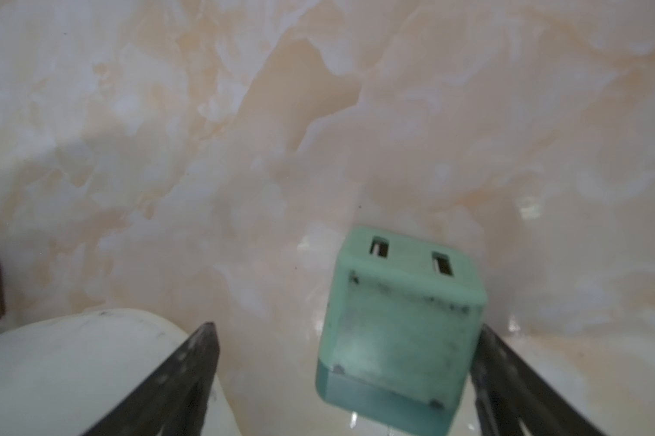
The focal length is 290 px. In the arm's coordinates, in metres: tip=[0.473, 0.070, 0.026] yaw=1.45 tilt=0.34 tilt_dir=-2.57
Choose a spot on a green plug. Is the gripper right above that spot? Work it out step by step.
Green plug: pixel (400, 328)
Going straight down, the gripper lands at: (347, 349)
Offset right in the image: about 0.017 m
Offset up in the image: about 0.019 m
Image right, in the arm's axes = (cos(yaw), sin(yaw)) = (cos(1.45), sin(1.45)) = (0.121, 0.993)
Image up, in the arm's axes = (-sin(yaw), cos(yaw)) = (-0.993, 0.121)
Move = offset right * image right + offset up * image up = 0.017 * (0.121, 0.993) + 0.019 * (-0.993, 0.121) = (-0.017, 0.019) m
New position = tip + move = (0.473, 0.070) + (-0.017, 0.019) = (0.456, 0.089) m
Length of the move = sqrt((-0.017)^2 + 0.019^2) = 0.025 m
Lined up (within 0.02 m)? 0.025 >= 0.02, so no
